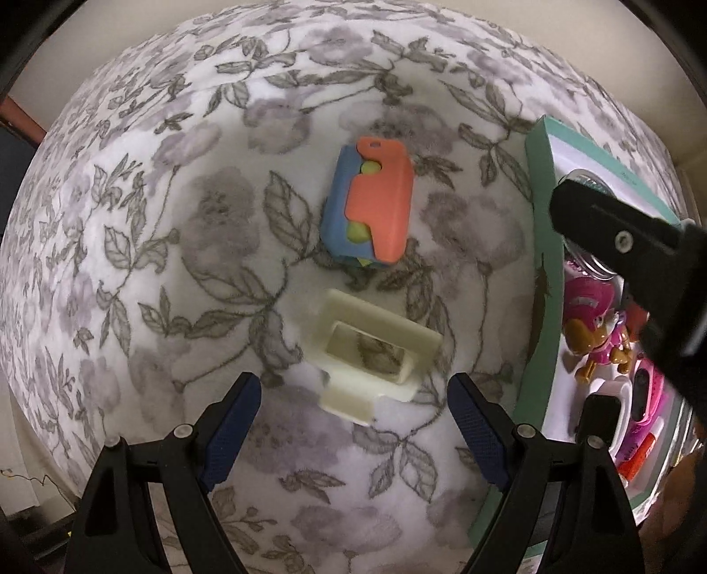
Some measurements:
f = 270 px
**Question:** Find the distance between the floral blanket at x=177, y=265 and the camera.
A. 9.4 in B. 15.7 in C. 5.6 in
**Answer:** C. 5.6 in

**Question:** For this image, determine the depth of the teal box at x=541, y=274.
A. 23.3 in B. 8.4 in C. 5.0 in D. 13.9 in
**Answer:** C. 5.0 in

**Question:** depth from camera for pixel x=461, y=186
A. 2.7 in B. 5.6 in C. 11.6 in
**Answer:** B. 5.6 in

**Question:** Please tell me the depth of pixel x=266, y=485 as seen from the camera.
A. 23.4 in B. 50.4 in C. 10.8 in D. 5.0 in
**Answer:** D. 5.0 in

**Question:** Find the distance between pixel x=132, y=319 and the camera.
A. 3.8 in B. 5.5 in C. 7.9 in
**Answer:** B. 5.5 in

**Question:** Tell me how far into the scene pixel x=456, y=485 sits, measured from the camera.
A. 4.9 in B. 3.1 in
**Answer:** A. 4.9 in

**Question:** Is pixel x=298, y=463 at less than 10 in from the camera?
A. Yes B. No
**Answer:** A. Yes

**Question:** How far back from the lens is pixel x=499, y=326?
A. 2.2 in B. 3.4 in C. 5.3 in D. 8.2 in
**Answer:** C. 5.3 in

